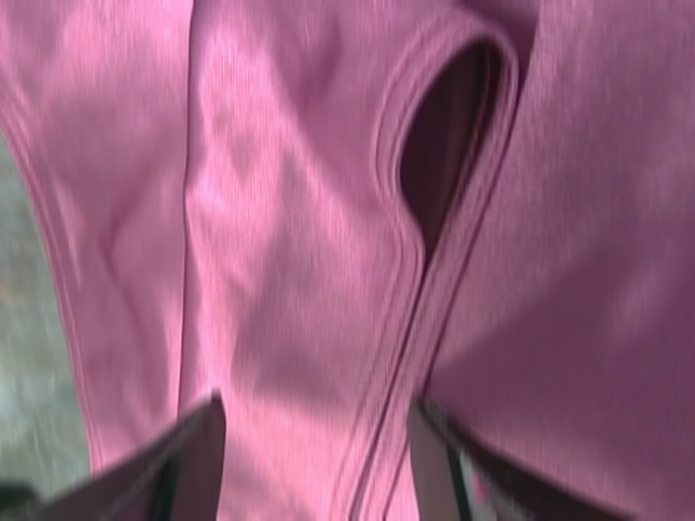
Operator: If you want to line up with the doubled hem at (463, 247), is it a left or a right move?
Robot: right
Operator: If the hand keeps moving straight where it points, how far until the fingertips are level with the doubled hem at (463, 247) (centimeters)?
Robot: 1.2
